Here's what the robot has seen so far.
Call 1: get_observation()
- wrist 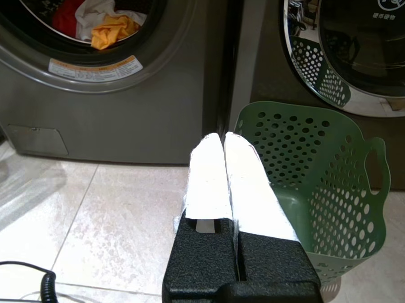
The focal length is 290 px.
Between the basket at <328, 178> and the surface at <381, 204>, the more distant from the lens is the basket at <328, 178>.
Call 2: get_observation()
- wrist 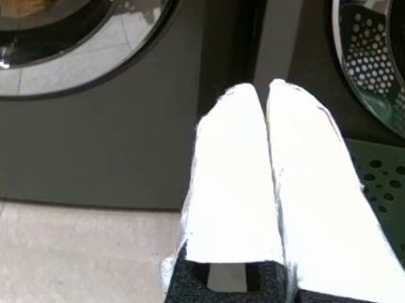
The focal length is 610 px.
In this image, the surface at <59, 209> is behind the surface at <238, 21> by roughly three hundred one millimetres.
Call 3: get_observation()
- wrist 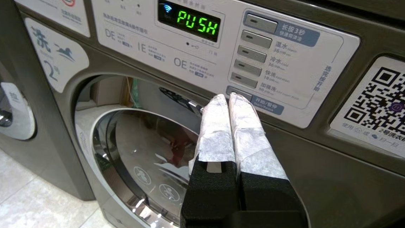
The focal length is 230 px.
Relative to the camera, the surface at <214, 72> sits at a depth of two hundred thirty-seven millimetres.
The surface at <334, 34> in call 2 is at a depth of seven hundred eighteen millimetres.
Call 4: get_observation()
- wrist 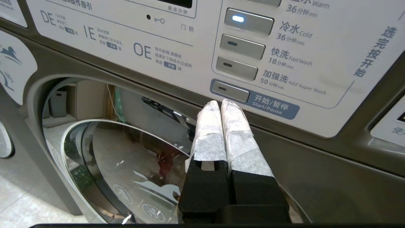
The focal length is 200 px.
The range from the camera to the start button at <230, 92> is one hundred fifty-seven millimetres.
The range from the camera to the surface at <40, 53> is two hundred thirty millimetres.
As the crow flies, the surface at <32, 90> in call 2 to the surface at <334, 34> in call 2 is four hundred twenty-one millimetres.
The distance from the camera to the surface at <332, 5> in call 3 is one hundred sixty-four millimetres.
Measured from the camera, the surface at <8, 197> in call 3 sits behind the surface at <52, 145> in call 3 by two hundred sixty-six millimetres.
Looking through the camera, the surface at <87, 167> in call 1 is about nine hundred thirty millimetres away.
